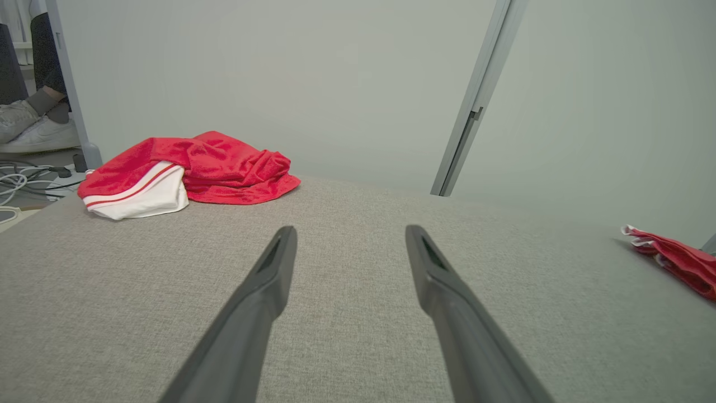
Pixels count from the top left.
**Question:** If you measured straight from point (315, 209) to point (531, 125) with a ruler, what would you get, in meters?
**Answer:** 0.654

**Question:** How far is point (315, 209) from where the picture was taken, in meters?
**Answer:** 0.364

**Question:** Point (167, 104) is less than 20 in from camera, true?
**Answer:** no

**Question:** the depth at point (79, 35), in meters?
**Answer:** 0.597

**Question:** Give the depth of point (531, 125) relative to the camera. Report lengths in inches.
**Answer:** 28.3

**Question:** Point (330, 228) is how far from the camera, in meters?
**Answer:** 0.328

